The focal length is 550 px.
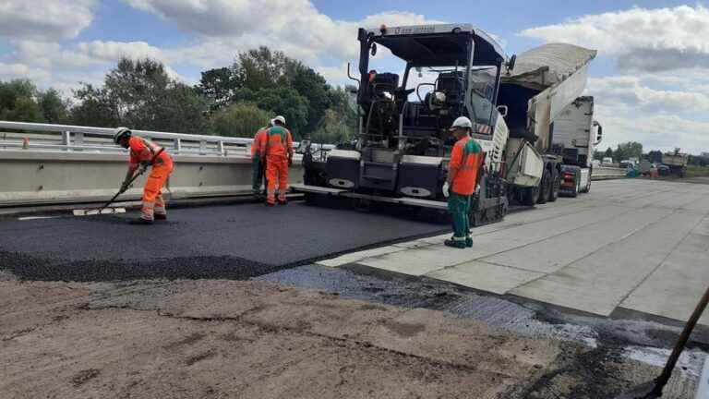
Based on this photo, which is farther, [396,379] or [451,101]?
[451,101]

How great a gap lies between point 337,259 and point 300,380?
2759mm

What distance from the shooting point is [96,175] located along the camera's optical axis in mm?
7688

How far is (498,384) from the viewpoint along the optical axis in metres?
2.72

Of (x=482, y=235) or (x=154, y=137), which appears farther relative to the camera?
(x=154, y=137)

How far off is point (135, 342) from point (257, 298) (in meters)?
1.05

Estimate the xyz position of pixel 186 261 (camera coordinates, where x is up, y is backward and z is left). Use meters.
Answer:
(-0.55, -4.86, 1.48)

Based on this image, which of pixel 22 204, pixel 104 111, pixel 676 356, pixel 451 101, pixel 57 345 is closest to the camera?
pixel 676 356

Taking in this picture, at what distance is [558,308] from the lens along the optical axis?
4.23 meters

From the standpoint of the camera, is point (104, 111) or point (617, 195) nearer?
point (617, 195)

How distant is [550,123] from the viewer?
43.1 feet

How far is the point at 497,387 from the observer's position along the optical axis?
2689 millimetres

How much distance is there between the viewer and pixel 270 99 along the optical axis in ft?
166

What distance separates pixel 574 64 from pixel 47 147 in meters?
11.4

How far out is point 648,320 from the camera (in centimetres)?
407

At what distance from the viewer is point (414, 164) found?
27.6 ft

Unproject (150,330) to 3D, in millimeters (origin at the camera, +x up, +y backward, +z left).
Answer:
(-752, -3186, 1172)

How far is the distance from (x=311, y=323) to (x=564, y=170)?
1504 cm

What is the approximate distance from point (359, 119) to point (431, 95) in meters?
1.32

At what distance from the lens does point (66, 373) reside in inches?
102

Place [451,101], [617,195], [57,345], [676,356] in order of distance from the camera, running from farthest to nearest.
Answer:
[617,195] → [451,101] → [57,345] → [676,356]

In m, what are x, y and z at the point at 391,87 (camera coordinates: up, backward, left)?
(1.88, -9.28, -0.63)

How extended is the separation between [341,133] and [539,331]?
7.62m
